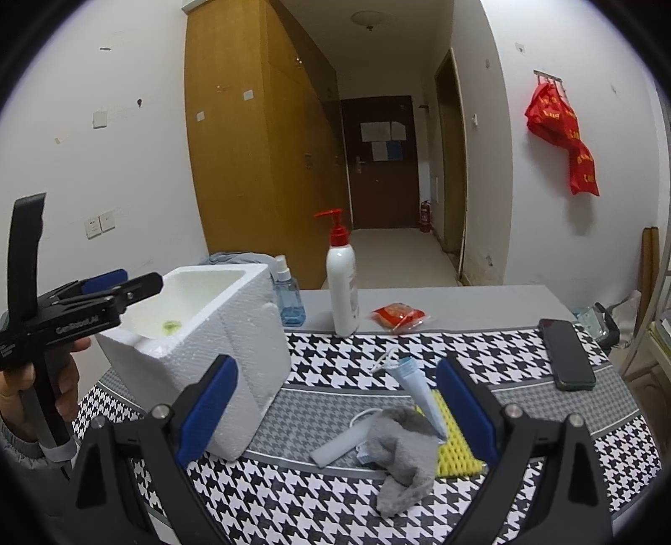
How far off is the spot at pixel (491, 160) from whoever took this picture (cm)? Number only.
118

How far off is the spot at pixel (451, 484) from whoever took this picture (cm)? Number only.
17

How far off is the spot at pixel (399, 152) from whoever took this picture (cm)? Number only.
328

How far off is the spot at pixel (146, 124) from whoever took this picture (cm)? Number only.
91

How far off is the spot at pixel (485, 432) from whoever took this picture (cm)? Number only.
6

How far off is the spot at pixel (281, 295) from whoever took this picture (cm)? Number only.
44

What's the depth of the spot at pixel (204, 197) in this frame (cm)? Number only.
144

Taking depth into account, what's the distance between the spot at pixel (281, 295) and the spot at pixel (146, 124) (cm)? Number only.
140

